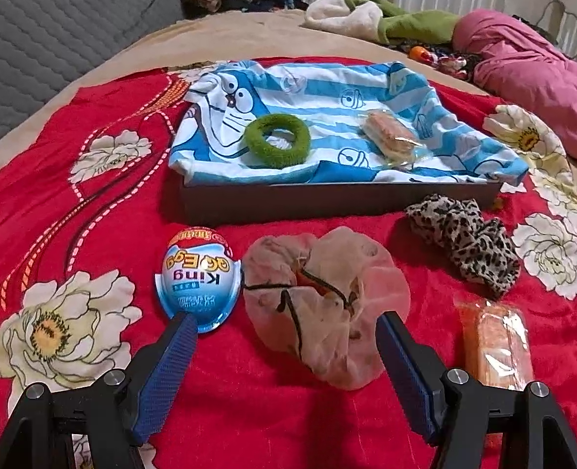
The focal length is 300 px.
What's the z-distance of the point at x=90, y=115 from the camera? -> 340 mm
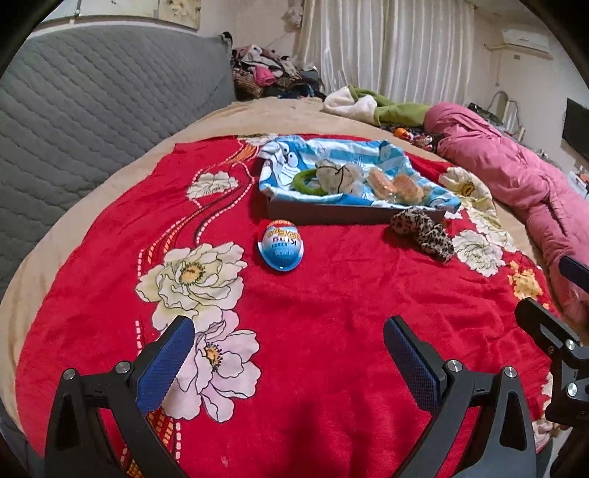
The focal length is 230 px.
What's the z-distance of the point at x=440, y=155 from the camera? -> 688 mm
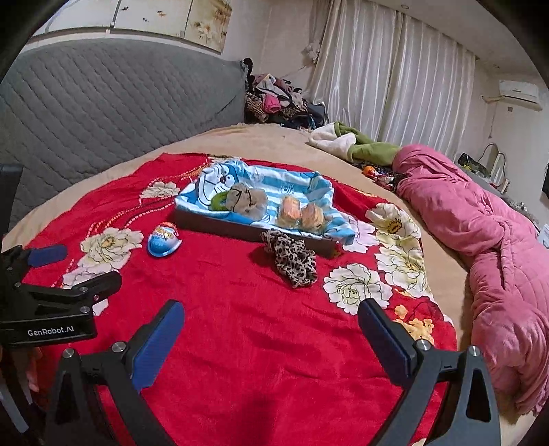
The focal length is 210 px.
What's the z-distance of the point at x=442, y=185 from the camera? -> 547 mm
